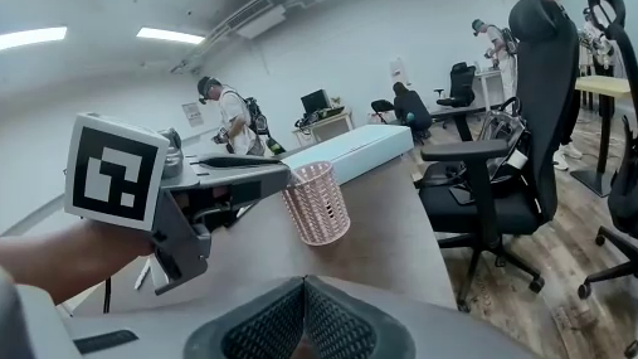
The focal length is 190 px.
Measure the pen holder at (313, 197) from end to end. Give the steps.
Physical size ~ 12.6 cm
Edges: (302, 167), (328, 242)
Size in the image = sqrt((328 - 302)**2 + (242 - 167)**2) = 79 px
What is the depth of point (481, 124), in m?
2.440
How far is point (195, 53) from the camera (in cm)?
315.7
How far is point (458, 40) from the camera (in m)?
2.386
